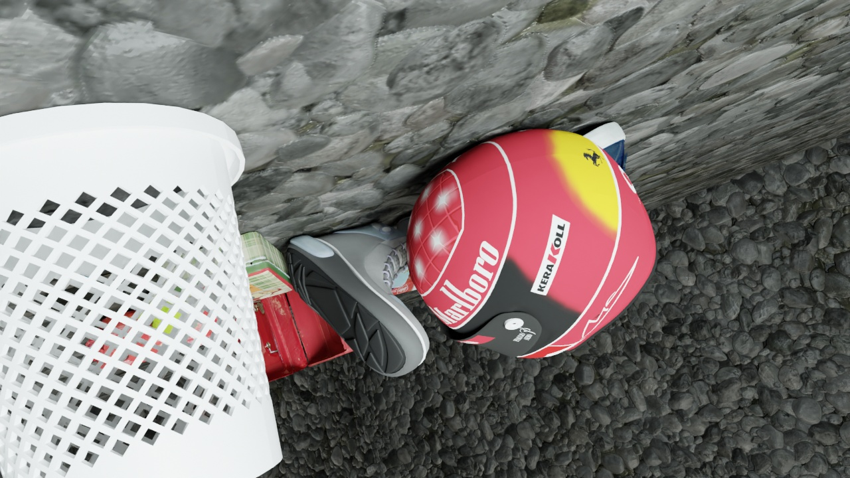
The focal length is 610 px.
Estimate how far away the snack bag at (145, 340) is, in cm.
83.5
